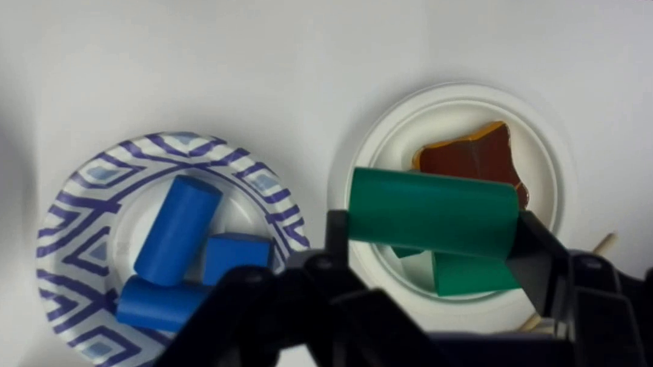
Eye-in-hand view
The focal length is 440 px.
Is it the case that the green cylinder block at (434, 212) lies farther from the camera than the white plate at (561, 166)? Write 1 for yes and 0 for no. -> 0
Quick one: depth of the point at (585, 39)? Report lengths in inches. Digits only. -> 11.4
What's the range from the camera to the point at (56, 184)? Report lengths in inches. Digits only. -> 11.3
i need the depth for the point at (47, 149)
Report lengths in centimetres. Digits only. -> 28.4
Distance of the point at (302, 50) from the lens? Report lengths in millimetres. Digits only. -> 283
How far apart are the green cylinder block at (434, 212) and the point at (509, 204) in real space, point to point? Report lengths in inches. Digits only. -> 1.1
